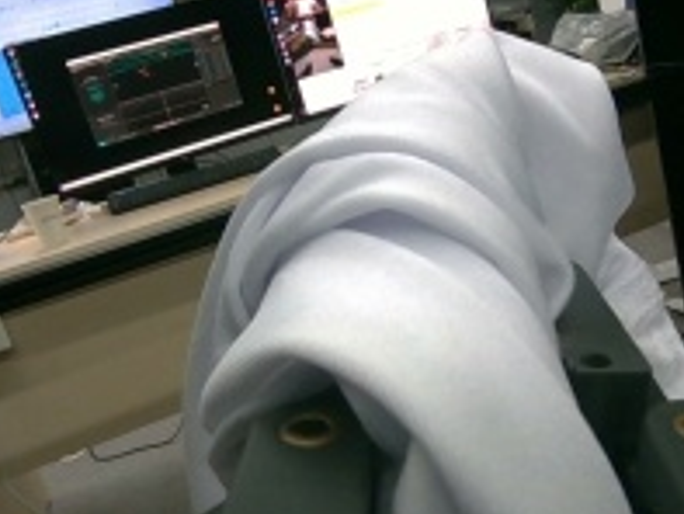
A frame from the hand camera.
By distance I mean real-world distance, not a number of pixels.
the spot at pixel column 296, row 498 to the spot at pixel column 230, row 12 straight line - 78 inches
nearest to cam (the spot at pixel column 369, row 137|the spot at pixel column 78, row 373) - The spot at pixel column 369, row 137
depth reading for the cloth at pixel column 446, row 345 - 3 inches
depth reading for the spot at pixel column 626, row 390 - 3 inches
